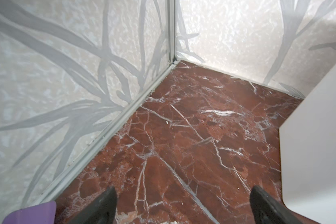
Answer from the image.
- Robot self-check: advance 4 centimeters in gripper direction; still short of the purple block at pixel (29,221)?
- Yes
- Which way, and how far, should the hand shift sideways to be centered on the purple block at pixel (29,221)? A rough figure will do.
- 24 centimeters to the left
